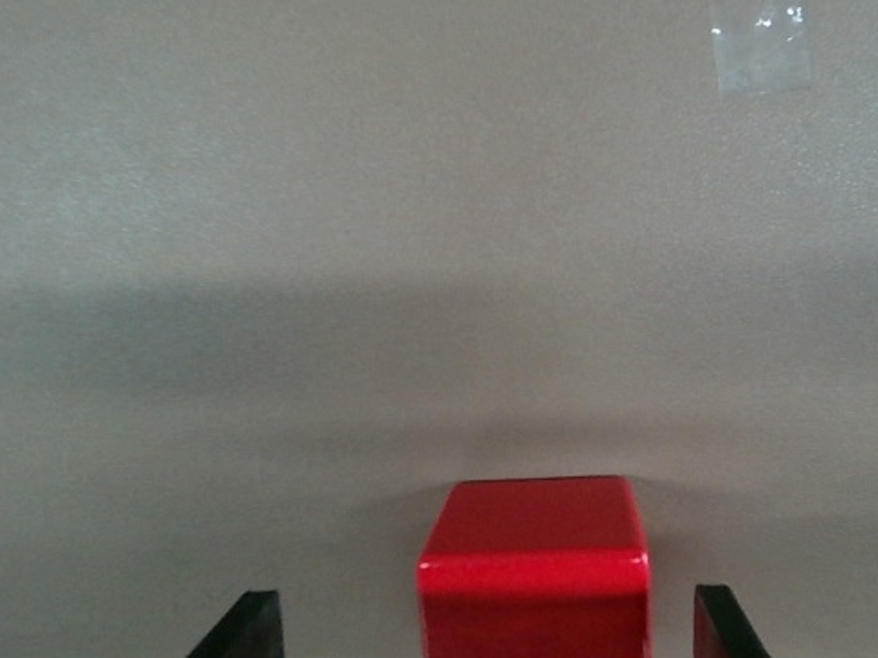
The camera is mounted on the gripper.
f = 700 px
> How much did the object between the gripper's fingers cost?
I can't tell that from the photo.
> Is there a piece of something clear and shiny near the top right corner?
Yes, there is.
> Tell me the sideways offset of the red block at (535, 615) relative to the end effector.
right: 1.0 centimeters
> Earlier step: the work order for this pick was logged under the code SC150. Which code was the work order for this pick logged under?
The work order was logged under the code SC150.
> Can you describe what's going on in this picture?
A glossy red block sits on a plain greyish-beige surface, between two dark gripper fingertips at the bottom of the view. A small, clear, shiny patch that looks like tape is near the top right, and soft shadows stretch across the surface.
